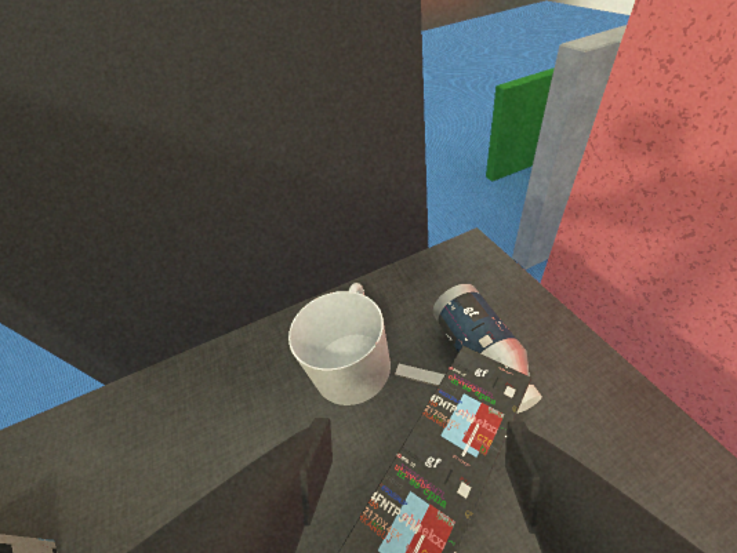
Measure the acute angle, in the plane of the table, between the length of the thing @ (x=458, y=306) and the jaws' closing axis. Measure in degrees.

about 64 deg

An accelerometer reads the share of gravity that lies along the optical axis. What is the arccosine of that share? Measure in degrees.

about 45 deg

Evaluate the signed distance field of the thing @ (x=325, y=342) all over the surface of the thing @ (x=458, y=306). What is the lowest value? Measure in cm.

about 6.9 cm

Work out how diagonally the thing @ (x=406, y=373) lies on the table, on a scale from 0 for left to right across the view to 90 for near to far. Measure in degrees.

about 21 deg

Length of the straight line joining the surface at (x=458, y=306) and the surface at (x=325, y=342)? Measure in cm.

about 17.5 cm

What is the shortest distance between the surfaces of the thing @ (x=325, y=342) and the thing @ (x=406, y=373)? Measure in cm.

about 0.8 cm

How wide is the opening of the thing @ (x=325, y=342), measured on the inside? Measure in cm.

about 9.6 cm

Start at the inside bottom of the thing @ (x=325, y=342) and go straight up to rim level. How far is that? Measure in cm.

about 8.3 cm

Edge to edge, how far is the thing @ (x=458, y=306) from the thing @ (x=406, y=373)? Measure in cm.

about 1.8 cm

